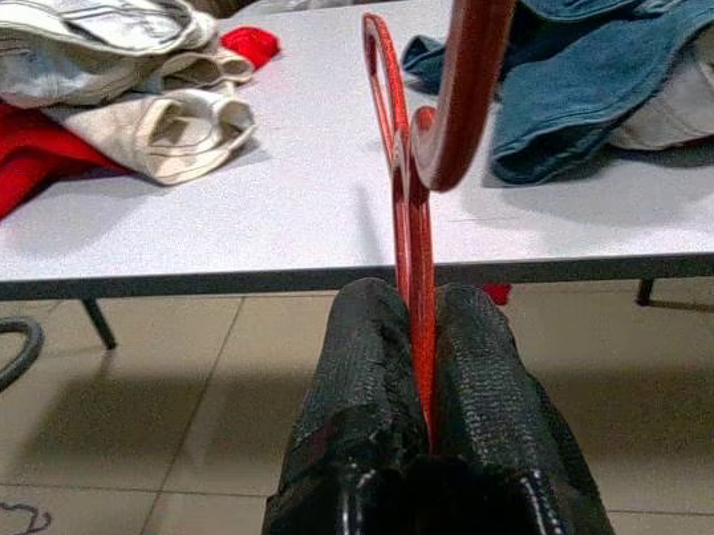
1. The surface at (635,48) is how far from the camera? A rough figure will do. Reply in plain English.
In this image, the depth of the surface at (635,48) is roughly 0.29 meters.
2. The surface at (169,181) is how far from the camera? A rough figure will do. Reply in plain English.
In this image, the depth of the surface at (169,181) is roughly 0.39 meters.
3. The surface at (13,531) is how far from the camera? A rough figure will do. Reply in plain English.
In this image, the depth of the surface at (13,531) is roughly 0.95 meters.
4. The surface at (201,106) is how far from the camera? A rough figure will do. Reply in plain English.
In this image, the depth of the surface at (201,106) is roughly 0.42 meters.
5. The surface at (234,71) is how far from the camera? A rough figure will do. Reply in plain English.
In this image, the depth of the surface at (234,71) is roughly 0.55 meters.
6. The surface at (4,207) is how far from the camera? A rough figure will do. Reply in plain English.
In this image, the depth of the surface at (4,207) is roughly 0.38 meters.
